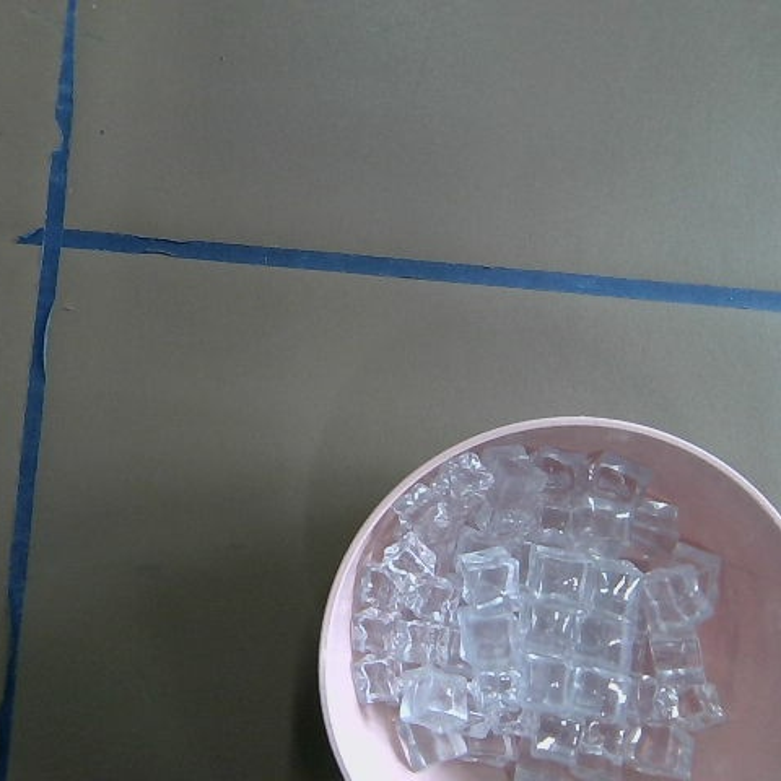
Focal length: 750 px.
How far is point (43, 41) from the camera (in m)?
0.402
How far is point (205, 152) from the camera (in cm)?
39.9
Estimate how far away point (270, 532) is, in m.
0.401
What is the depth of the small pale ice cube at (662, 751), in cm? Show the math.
Real span: about 2.9 cm
Edges: (627, 748), (692, 755)
Span in pixels = sqrt((692 - 627)^2 + (755 - 748)^2) = 65 px
Depth = focal length * real span / span in pixels = 750 * 2.9 / 65 = 33.5 cm
